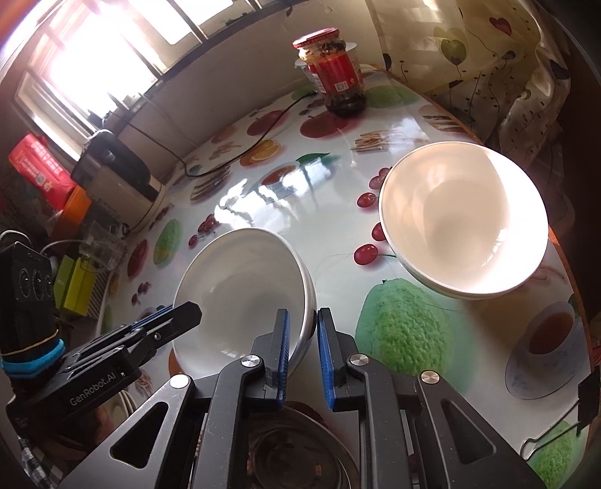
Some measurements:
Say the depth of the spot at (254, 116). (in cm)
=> approximately 44.8 cm
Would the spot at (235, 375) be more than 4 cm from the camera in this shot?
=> yes
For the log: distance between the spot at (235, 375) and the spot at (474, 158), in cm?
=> approximately 18.7 cm
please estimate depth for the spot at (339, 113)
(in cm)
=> approximately 29.3 cm
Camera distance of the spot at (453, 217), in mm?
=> approximately 147 mm
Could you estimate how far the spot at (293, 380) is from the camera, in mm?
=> approximately 164 mm
